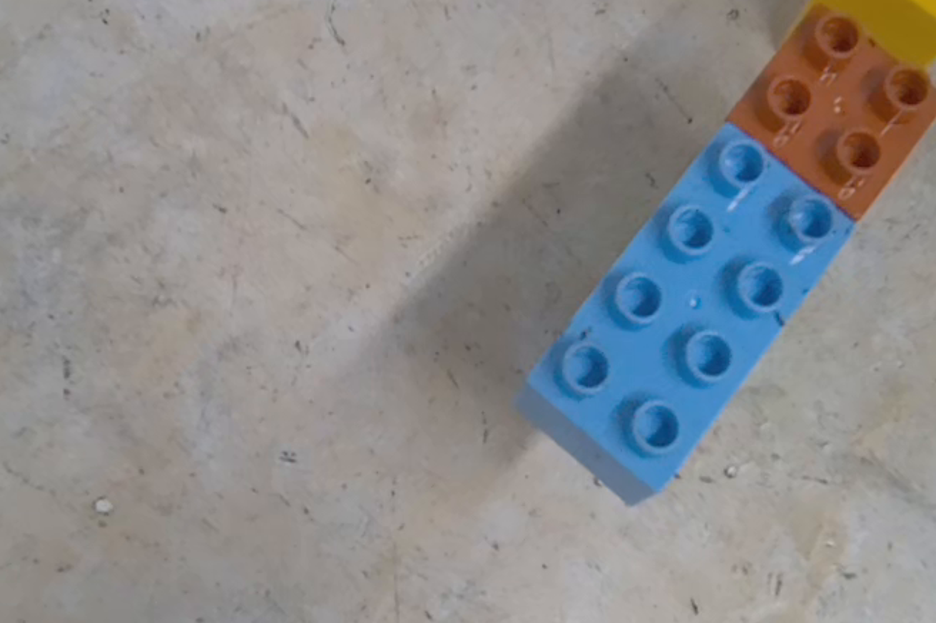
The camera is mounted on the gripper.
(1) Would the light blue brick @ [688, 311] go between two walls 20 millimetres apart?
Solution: No
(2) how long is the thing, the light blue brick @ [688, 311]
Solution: Roughly 66 millimetres
